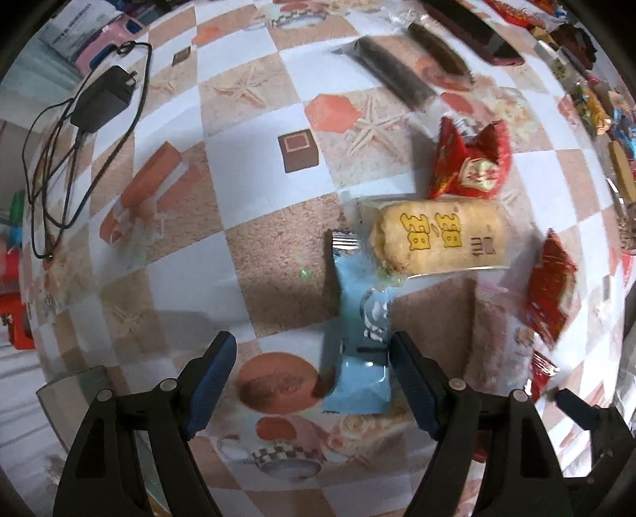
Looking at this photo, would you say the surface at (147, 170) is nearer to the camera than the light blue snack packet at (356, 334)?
Nope.
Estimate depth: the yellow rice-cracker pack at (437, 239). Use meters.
Depth: 0.10 meters.
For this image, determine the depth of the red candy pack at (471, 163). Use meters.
It's about 0.09 meters away.
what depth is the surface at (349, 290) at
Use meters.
It's roughly 0.12 meters from the lens.
